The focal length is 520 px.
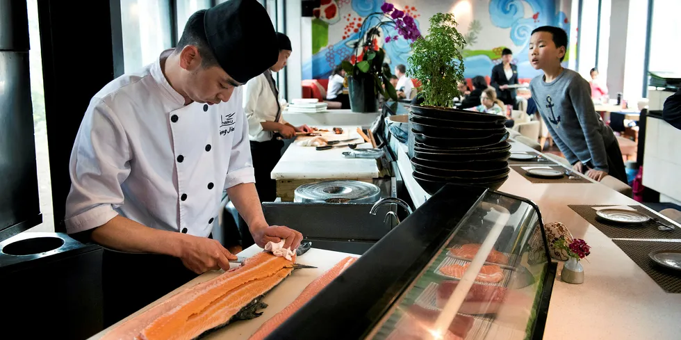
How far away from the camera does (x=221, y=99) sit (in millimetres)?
1601

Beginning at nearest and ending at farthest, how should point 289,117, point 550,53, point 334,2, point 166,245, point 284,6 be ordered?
point 166,245 → point 550,53 → point 289,117 → point 284,6 → point 334,2

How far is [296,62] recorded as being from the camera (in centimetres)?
1218

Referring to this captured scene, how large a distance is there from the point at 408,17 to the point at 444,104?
196 centimetres

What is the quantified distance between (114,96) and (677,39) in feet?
37.8

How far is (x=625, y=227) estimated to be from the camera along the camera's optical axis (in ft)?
6.70

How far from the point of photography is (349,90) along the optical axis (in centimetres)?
618

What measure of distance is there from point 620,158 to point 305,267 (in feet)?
11.3

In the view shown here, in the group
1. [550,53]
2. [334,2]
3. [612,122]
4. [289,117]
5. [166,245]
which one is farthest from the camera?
[334,2]

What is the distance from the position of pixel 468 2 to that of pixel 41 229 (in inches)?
544

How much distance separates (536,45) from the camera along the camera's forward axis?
143 inches

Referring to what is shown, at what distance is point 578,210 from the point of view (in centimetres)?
229

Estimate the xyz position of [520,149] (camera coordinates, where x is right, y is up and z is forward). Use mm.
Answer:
(1406, 163, 4035)

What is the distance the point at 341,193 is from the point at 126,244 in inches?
50.4

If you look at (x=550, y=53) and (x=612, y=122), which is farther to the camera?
(x=612, y=122)

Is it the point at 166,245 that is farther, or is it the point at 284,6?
the point at 284,6

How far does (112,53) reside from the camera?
95.3 inches

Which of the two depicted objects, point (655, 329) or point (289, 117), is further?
point (289, 117)

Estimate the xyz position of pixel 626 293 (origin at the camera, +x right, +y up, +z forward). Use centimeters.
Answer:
(81, -35, 147)

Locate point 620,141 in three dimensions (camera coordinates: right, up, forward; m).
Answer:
(3.77, 0.38, 6.98)

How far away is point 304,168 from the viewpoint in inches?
132

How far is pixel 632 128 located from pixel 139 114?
9.14 metres

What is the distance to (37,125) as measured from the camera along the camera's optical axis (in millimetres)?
2367
